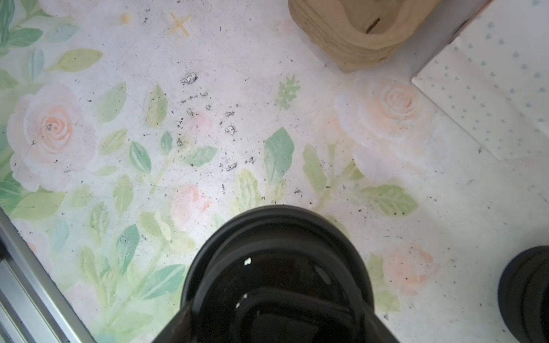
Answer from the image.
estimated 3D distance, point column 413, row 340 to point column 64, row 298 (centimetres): 35
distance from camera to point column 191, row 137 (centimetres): 23
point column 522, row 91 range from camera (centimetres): 15
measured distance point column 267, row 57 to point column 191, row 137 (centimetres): 11
